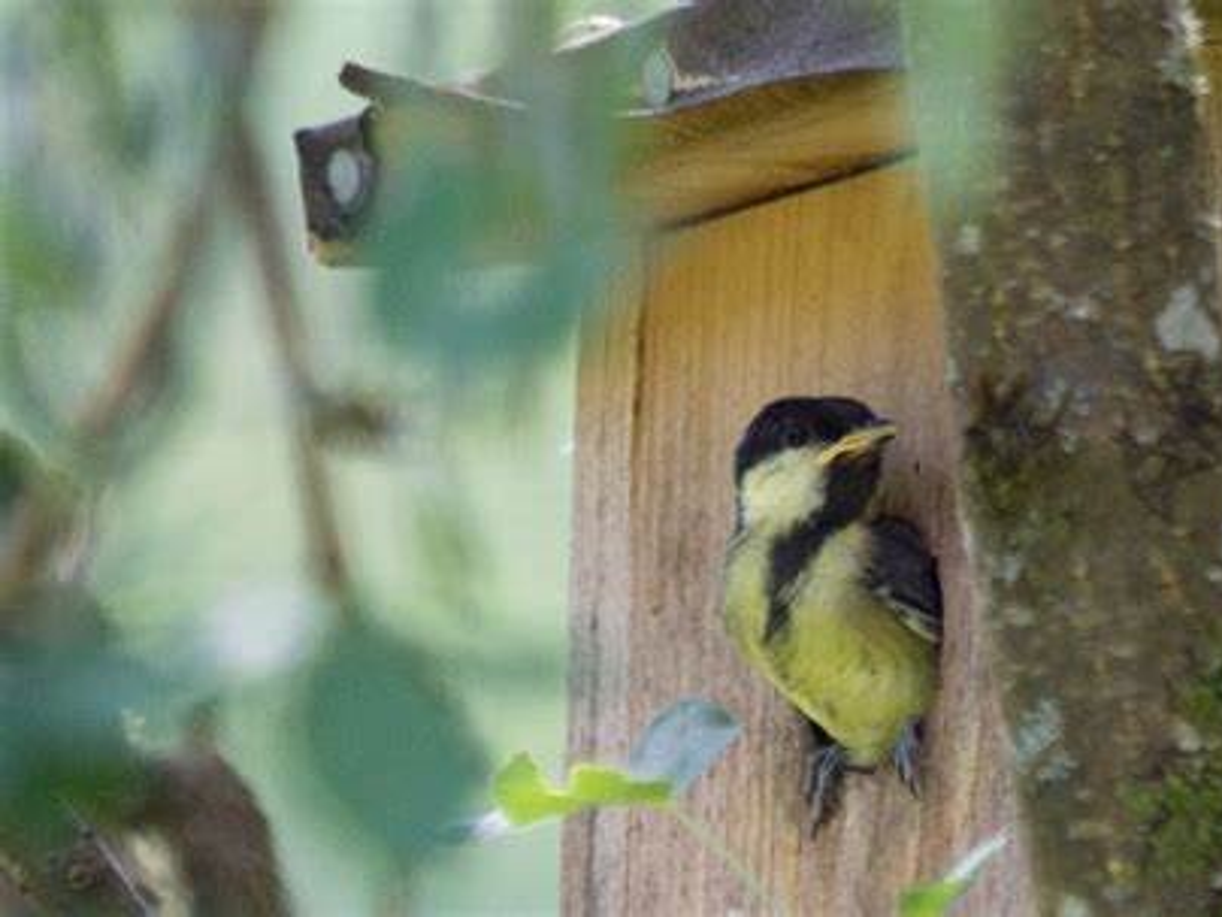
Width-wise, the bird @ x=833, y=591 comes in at 5 cm.
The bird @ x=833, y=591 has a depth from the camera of 121 cm.
